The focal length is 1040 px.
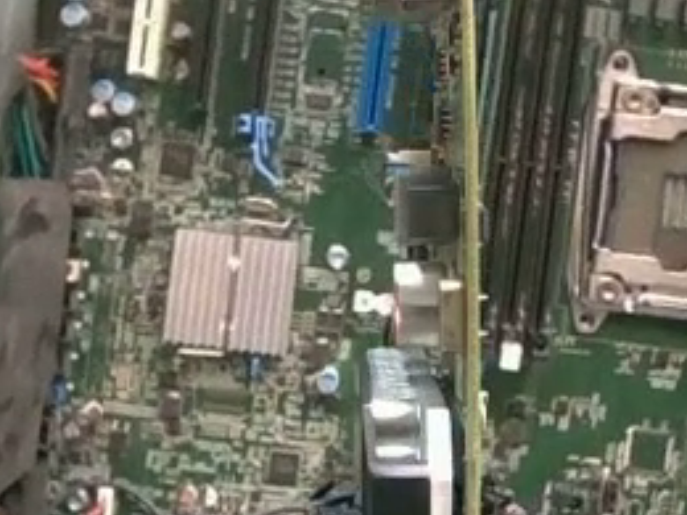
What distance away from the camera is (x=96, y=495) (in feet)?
1.249

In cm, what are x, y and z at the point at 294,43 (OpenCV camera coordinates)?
(-1.7, -7.7, 37.3)

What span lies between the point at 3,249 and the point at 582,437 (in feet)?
0.707

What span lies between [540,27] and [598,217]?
71 millimetres

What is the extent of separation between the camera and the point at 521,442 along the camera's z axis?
0.382m

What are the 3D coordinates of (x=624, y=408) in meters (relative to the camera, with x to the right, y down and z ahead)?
(0.103, 0.055, 0.382)

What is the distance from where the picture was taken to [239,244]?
1.218 ft

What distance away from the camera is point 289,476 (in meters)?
0.380

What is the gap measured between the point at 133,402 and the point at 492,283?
0.137 m

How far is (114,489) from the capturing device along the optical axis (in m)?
0.381

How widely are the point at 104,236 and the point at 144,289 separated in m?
0.024

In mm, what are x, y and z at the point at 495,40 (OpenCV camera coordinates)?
(54, -77, 368)

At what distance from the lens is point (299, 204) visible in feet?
1.234

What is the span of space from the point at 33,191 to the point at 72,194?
0.053 m

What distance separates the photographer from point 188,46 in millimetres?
369

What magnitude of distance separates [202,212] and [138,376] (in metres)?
0.064

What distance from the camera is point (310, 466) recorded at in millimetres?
383

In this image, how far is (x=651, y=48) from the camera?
0.373 metres
